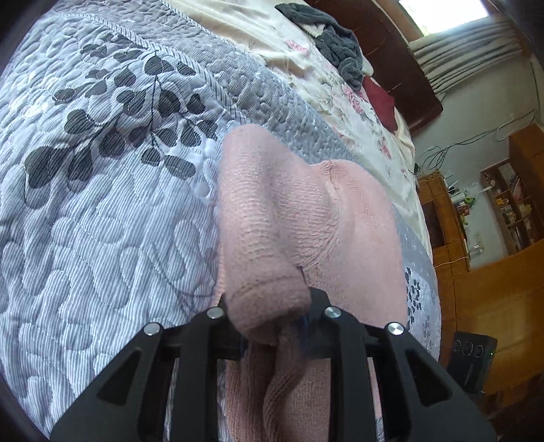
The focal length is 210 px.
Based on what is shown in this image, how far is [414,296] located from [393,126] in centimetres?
101.8

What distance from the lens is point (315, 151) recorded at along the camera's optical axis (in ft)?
1.056

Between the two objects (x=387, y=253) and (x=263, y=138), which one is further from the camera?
(x=387, y=253)

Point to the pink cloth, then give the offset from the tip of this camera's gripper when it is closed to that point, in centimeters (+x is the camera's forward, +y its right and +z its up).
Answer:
[306, 220], offset (1.0, 2.3, 3.7)

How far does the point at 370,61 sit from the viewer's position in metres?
1.052

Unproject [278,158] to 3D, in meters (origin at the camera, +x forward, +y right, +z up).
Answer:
(0.146, 0.004, 0.047)

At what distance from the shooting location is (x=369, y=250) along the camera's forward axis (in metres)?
0.174

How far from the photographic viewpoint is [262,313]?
72 mm

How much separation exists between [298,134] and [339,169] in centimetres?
11.2

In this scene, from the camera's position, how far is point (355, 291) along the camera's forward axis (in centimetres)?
14.9

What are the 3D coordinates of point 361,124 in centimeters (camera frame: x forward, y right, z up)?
(60.9, 30.0, 33.9)

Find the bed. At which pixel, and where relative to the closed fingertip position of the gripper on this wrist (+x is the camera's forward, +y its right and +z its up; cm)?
(102,204), offset (-3.9, -10.0, 4.6)

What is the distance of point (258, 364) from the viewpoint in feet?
0.264

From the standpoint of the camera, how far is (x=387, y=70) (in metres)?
1.078

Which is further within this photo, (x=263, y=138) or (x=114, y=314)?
(x=263, y=138)

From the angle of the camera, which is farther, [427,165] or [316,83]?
[427,165]

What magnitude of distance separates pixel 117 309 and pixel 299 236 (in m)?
0.117

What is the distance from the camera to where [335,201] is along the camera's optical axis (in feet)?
0.570
